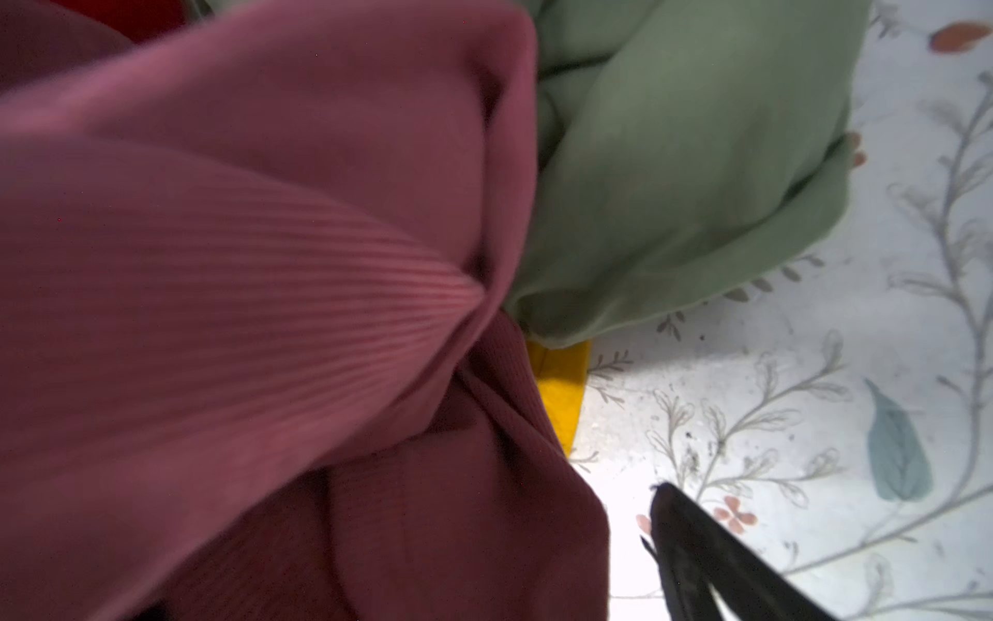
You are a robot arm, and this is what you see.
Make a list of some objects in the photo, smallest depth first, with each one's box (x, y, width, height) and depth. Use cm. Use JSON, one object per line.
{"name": "sage green cloth", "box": [505, 0, 364, 348], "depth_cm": 9.8}
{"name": "yellow cloth", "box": [527, 341, 64, 114], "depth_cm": 15.8}

